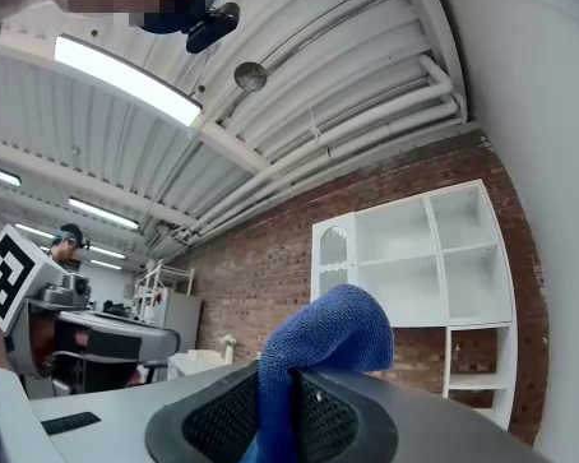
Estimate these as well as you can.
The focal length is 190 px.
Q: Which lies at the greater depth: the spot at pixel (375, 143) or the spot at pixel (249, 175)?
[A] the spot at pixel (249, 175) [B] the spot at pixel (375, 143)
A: A
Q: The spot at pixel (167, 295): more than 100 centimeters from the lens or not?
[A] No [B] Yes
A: B
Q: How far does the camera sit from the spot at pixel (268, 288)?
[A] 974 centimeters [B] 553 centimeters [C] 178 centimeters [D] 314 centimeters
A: C
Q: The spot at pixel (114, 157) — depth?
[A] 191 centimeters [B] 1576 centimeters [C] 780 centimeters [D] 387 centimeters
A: A
